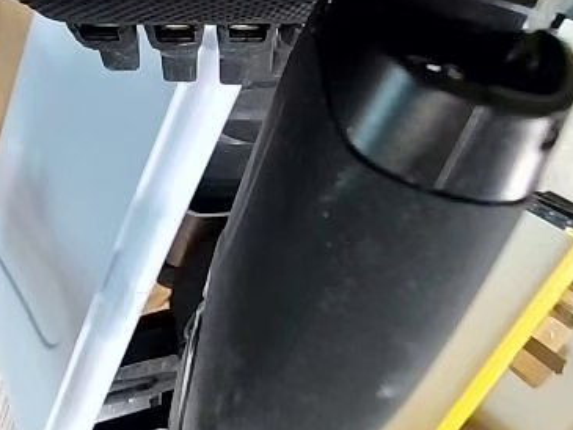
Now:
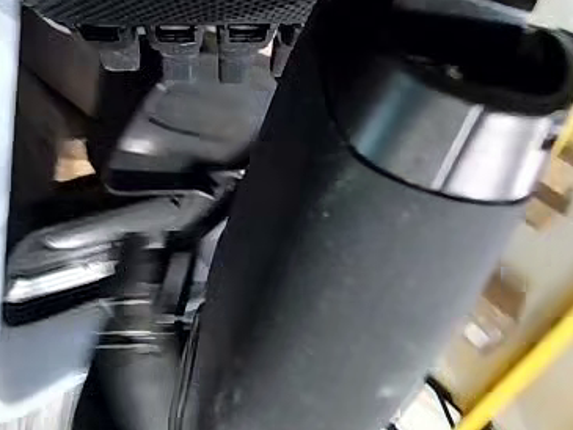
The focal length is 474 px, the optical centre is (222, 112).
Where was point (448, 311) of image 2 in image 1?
on the gripper
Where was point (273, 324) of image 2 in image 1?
on the gripper
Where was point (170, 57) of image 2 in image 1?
on the gripper
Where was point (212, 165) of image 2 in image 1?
hidden
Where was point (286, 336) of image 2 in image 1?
on the gripper
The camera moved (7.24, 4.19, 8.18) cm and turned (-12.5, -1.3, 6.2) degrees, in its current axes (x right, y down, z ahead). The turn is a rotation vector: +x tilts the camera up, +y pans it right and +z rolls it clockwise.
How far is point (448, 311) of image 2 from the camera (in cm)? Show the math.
Match in image 1: it moves with the camera, so can't triangulate
Depth by eye: about 6.1 cm
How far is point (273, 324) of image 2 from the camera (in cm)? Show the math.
Match in image 1: it moves with the camera, so can't triangulate
Depth by eye: about 6.6 cm
